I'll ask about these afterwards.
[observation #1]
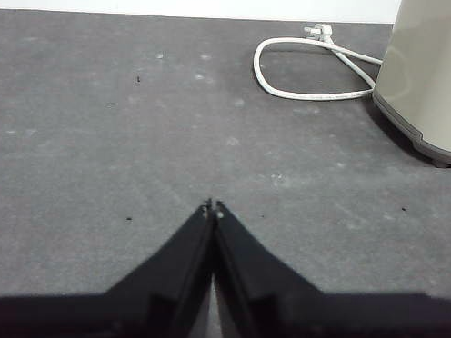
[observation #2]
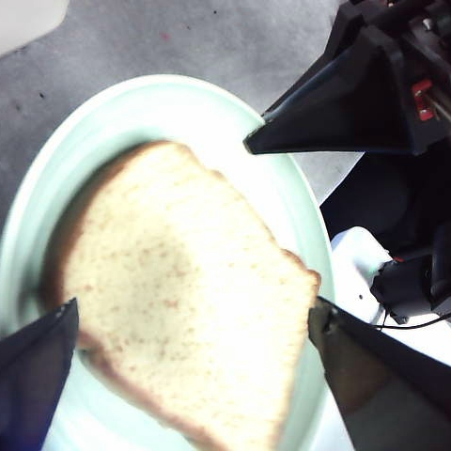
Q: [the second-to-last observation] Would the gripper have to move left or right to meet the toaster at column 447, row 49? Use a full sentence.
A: Relative to the end effector, the toaster at column 447, row 49 falls on the right.
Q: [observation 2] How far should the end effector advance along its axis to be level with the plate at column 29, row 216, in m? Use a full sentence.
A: Along where the gripper points, the separation between its tips and the plate at column 29, row 216 is 0.019 m.
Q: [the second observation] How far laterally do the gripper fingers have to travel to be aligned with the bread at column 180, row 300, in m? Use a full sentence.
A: Compared with the fingertips, the bread at column 180, row 300 sits off to the side by 0.006 m to the left.
